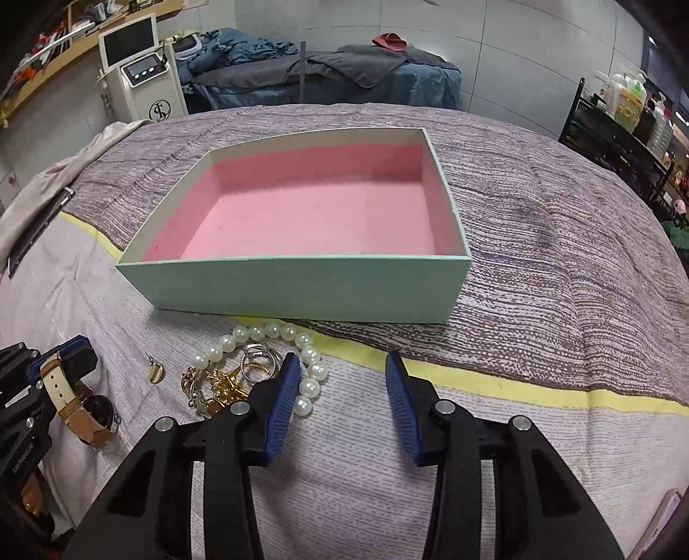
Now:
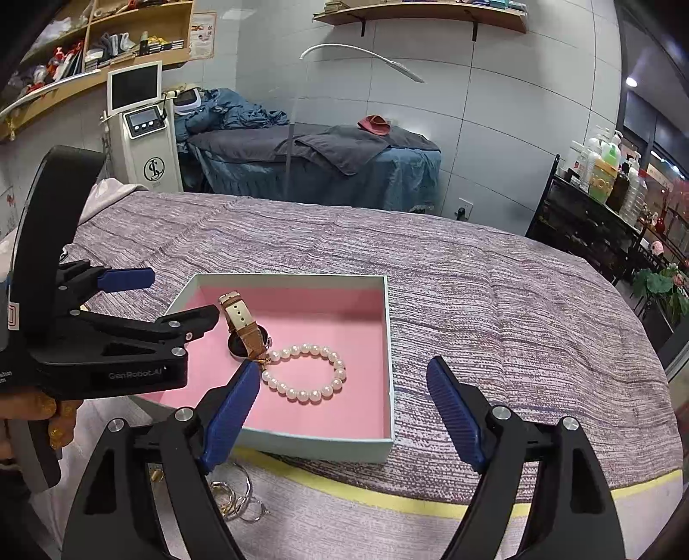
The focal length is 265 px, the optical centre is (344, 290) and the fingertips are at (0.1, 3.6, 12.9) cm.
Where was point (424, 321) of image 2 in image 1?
[467, 185]
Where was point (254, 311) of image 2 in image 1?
[275, 181]
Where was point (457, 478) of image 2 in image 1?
[533, 348]
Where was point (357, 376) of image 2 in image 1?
[401, 227]
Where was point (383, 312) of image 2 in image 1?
[425, 165]
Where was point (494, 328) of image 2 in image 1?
[541, 200]
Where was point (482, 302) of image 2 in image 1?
[524, 176]
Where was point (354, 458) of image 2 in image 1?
[408, 319]
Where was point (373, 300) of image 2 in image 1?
[411, 156]
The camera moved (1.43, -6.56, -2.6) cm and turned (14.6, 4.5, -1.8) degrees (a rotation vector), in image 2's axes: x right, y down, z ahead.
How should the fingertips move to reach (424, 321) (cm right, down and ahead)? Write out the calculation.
Same point in image 1: (467, 185)
Lens distortion: too large to triangulate
Depth ≈ 25.5 cm
Right of the camera ≈ 8.0 cm
Down from the camera ≈ 3.1 cm
From the fingertips = (right, down, depth) − fingertips = (8.0, 3.1, 25.5) − (0.1, 3.6, 12.9) = (7.9, -0.5, 12.6) cm
Between the fingers? no
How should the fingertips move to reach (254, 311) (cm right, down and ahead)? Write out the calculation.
Same point in image 1: (275, 181)
Lens distortion: too large to triangulate
Depth ≈ 26.4 cm
Right of the camera ≈ -9.3 cm
Down from the camera ≈ 2.2 cm
From the fingertips = (right, down, depth) − fingertips = (-9.3, 2.2, 26.4) − (0.1, 3.6, 12.9) = (-9.4, -1.4, 13.5) cm
Between the fingers? no
